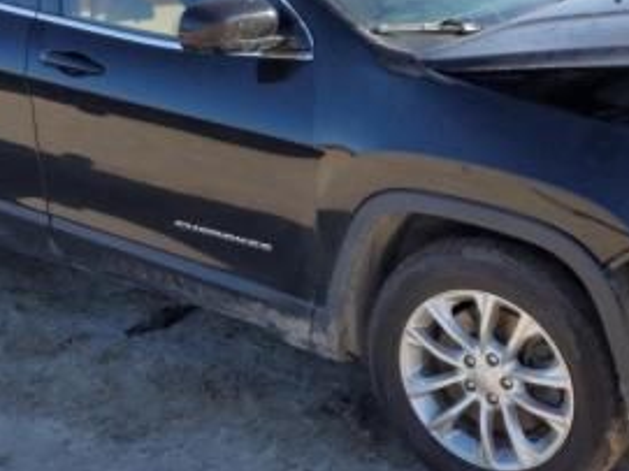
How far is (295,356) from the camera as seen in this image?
4192mm

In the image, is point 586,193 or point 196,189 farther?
point 196,189

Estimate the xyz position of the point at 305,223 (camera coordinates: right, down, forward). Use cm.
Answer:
(-3, -4, 338)

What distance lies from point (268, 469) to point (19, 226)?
4.61ft

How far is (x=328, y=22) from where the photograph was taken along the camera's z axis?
328 centimetres

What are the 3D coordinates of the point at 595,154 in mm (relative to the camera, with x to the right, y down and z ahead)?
(716, -207, 2845)

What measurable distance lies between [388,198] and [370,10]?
0.65 meters

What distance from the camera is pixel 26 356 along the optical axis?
13.9 feet

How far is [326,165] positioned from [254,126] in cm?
27

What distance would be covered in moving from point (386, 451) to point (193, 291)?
0.82 meters

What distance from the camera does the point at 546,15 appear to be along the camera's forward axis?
3387 mm

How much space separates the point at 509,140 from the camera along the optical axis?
9.66 feet

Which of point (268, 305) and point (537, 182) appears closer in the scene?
point (537, 182)

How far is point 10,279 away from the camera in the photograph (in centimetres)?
492

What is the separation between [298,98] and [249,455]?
1.14m

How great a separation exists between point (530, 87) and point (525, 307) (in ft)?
1.94

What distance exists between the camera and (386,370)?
132 inches

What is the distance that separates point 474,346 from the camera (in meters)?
3.18

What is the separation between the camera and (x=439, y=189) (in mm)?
3049

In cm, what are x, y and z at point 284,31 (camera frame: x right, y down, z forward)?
(-9, -61, 332)

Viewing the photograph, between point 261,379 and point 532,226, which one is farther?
point 261,379
